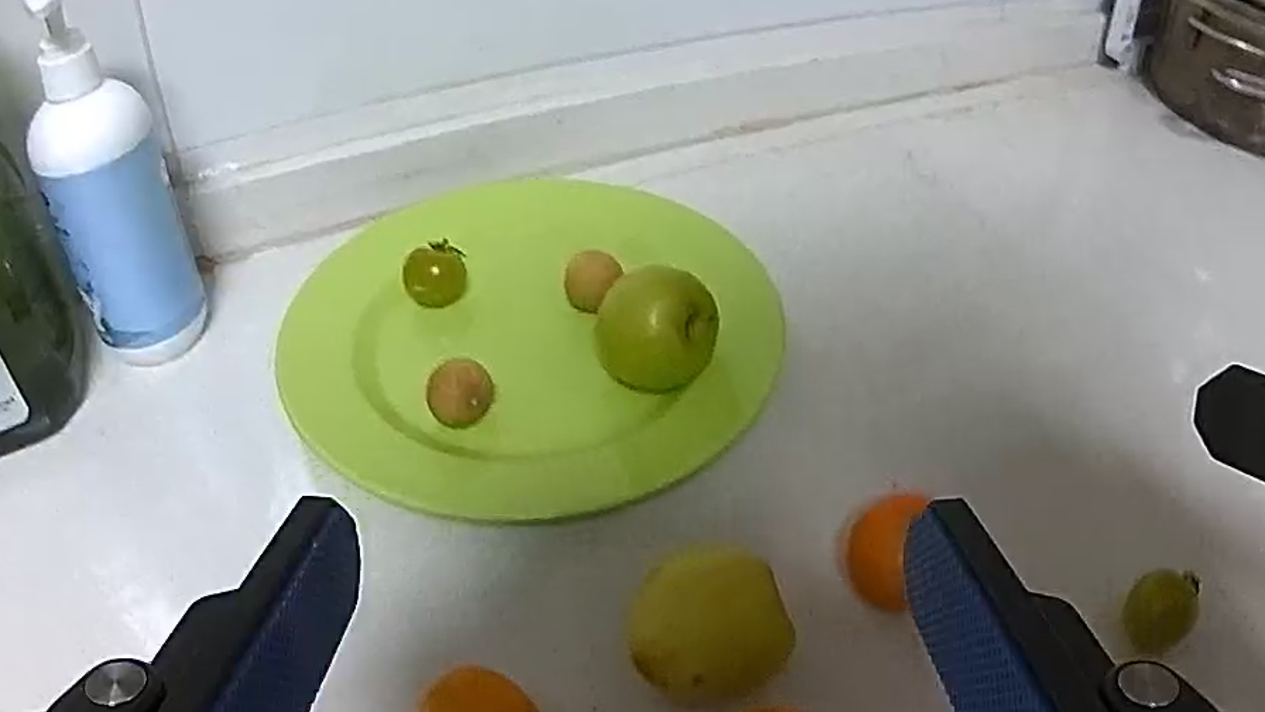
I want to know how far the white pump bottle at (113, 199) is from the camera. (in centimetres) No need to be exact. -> ~32 cm.
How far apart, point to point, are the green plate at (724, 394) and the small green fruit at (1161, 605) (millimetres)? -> ~188 mm.
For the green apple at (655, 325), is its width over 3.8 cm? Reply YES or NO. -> YES.
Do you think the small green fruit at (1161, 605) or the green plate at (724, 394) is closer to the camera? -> The small green fruit.
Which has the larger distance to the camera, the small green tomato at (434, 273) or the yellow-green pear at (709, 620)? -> The small green tomato.
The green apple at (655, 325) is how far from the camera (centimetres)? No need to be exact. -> ~33 cm.
